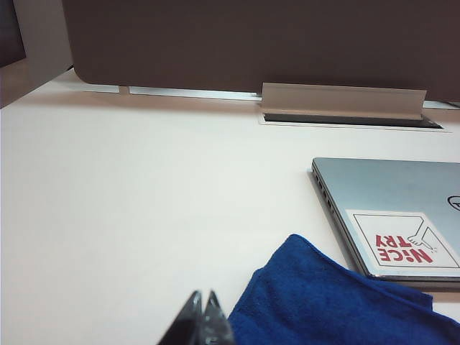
Forward gap along the approach axis between gripper tips and the blue rag? Roughly is fine. Write numbers in words.
Answer: One hundred sixteen millimetres.
Forward gap along the approach axis between gripper tips and the laptop? Roughly is fine. Write numbers in words.
Answer: Two hundred forty-seven millimetres.
how much left or right till im lined up with the laptop
Roughly is fine. Write numbers in words.
Answer: One hundred ninety millimetres right.
Relative to my fingertips, how far to the side is the blue rag? Roughly is fine. Write numbers in words.
Answer: Sixty millimetres right.
